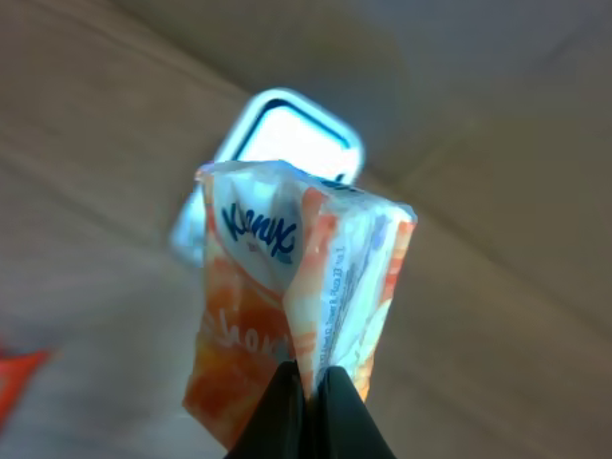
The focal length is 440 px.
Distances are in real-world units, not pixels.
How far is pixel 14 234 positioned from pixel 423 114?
0.311 m

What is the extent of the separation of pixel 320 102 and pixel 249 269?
12.13 inches

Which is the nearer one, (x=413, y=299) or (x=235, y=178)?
(x=235, y=178)

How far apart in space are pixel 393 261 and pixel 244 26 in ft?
1.024

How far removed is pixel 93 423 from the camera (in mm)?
273

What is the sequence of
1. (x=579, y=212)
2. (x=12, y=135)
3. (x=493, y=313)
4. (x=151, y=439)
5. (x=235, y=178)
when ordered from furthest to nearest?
1. (x=493, y=313)
2. (x=579, y=212)
3. (x=12, y=135)
4. (x=151, y=439)
5. (x=235, y=178)

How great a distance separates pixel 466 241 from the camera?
16.94 inches

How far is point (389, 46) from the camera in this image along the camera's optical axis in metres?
0.312

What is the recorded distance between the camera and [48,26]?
1.142 feet

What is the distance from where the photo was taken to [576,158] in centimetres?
32.2

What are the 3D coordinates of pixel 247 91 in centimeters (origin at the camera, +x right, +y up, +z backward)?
(-5.3, 12.5, -39.5)

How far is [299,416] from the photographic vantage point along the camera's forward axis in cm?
7.3

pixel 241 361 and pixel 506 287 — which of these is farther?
pixel 506 287

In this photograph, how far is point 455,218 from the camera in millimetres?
433

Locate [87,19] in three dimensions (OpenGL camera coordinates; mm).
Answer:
(-181, 175, -362)

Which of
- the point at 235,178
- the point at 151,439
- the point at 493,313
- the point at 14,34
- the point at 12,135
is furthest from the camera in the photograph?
the point at 493,313

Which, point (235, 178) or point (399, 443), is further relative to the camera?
point (399, 443)

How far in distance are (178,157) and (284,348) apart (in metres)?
0.284

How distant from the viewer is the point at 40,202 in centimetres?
30.4

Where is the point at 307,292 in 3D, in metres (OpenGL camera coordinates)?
(0.000, -0.013, -0.088)

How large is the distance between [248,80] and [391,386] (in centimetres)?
29.1

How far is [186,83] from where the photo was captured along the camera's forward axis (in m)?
0.375

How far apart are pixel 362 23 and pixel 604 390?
428 millimetres
